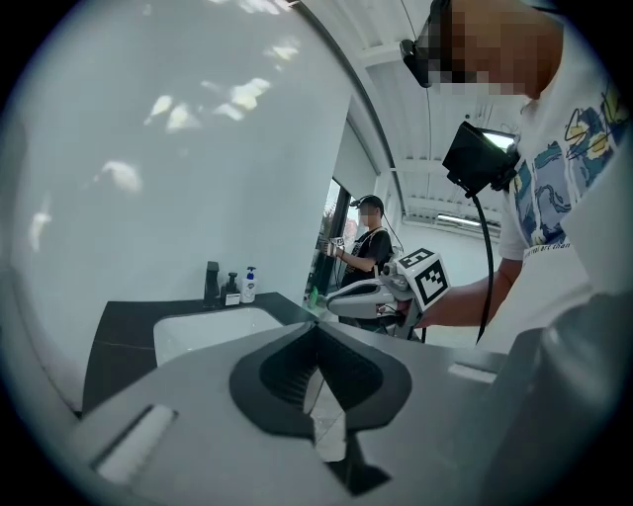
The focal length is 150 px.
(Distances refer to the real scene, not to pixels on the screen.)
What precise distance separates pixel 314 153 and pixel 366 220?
2.146 ft

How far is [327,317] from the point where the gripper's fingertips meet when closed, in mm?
1508

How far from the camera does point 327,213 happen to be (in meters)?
1.546

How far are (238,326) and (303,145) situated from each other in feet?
3.244

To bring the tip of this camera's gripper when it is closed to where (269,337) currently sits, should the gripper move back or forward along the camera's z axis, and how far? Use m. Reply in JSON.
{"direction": "back", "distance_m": 0.030}

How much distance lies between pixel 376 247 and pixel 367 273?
0.199 m

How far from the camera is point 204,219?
491mm

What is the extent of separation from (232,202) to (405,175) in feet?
10.464

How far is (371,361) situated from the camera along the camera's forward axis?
5.7 centimetres

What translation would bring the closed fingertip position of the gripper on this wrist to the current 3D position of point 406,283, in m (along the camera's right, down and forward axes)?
(0.121, -0.008, 0.083)

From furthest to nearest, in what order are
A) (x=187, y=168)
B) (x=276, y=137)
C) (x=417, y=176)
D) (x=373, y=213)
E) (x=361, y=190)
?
1. (x=417, y=176)
2. (x=361, y=190)
3. (x=373, y=213)
4. (x=276, y=137)
5. (x=187, y=168)

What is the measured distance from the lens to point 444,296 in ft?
0.671

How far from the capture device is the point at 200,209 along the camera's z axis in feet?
1.543

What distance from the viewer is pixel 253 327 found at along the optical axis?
22.97 inches

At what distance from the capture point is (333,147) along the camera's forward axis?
96.6 centimetres

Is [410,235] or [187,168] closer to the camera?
[187,168]

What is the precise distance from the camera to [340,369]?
2.99 inches

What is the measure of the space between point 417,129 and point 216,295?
8.577ft

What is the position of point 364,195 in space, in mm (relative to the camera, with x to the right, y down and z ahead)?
(712, -841, 2087)

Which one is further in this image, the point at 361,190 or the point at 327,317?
the point at 361,190

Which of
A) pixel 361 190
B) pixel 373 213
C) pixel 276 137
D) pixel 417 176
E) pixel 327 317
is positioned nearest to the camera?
pixel 276 137

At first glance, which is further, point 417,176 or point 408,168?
point 417,176

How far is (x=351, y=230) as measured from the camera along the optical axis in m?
2.003

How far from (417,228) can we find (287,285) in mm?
4341

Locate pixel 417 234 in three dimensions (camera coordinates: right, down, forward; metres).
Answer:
(2.891, -0.484, 3.780)

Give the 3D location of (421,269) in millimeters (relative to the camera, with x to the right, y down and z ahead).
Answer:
(143, 24, 179)

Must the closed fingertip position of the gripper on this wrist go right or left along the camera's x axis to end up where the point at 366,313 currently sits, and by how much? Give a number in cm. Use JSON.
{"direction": "right", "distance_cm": 6.7}
